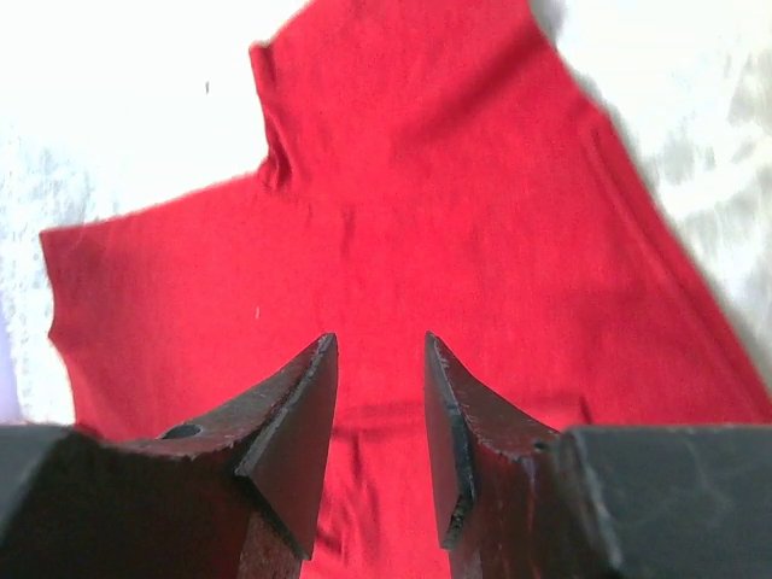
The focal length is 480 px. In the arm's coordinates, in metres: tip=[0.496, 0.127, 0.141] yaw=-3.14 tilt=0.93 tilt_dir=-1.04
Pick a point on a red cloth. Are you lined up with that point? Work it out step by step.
Red cloth: at (443, 189)
Going straight down, the gripper lands at: (516, 301)
Offset right in the image ≈ -0.042 m
Offset up in the image ≈ 0.060 m
Image right, in the arm's axes = (cos(yaw), sin(yaw)) = (cos(-3.14), sin(-3.14)) = (-1.000, -0.002)
Image up, in the arm's axes = (-sin(yaw), cos(yaw)) = (0.002, -1.000)
Move = offset right * image right + offset up * image up = -0.042 * (-1.000, -0.002) + 0.060 * (0.002, -1.000) = (0.042, -0.060) m
Target = tip + move = (0.496, 0.127) + (0.042, -0.060) = (0.538, 0.067) m
Distance to move = sqrt(0.042^2 + (-0.060)^2) = 0.073 m
Lined up (within 0.02 m)? 0.073 >= 0.02, so no
